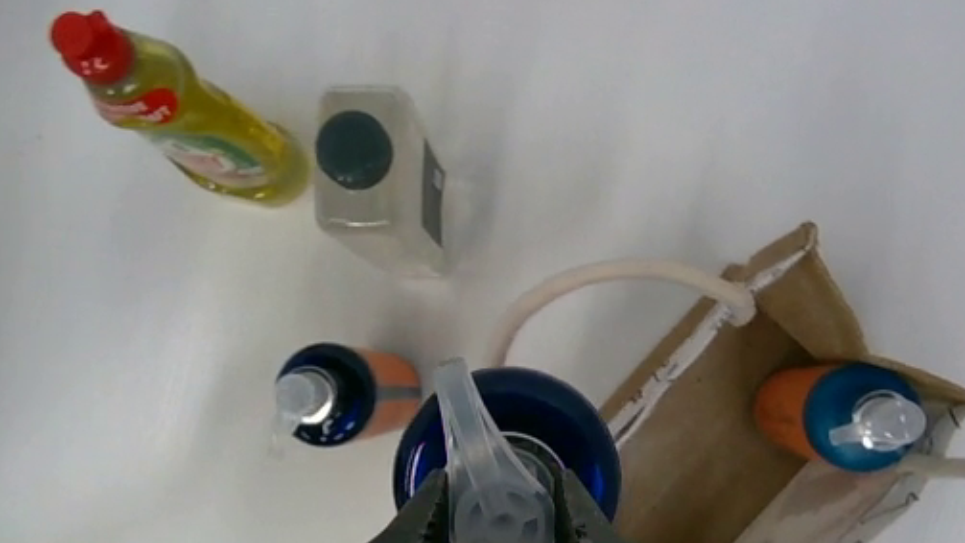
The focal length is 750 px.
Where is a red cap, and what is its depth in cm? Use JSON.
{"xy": [93, 47], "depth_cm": 33.9}
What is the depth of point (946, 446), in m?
0.36
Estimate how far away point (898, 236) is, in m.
0.51
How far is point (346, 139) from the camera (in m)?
0.35
